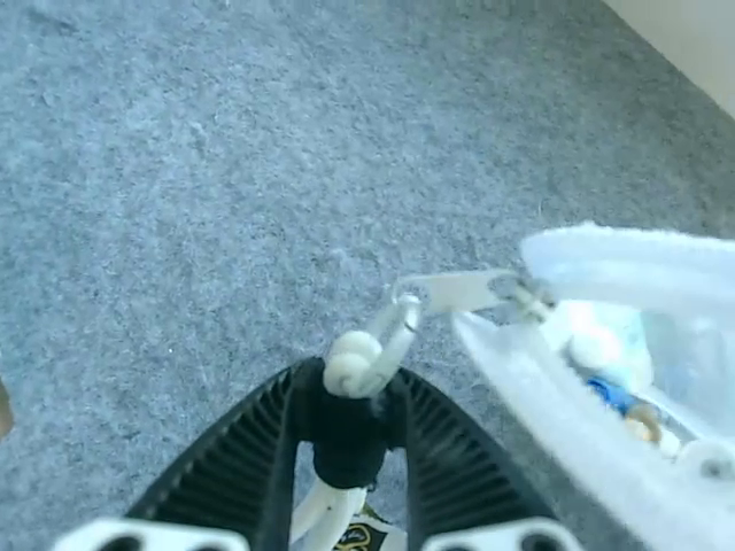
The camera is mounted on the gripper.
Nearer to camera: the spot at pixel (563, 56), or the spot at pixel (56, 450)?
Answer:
The spot at pixel (56, 450).
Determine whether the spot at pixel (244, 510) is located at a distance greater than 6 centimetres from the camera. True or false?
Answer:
True.
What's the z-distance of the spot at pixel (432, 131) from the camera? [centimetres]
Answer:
31.9 centimetres.
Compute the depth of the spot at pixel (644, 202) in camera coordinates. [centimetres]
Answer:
33.4 centimetres.
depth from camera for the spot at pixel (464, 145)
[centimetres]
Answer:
32.0 centimetres.
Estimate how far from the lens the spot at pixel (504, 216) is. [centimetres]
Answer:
29.8 centimetres.
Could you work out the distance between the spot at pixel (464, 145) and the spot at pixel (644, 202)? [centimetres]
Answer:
12.3 centimetres.
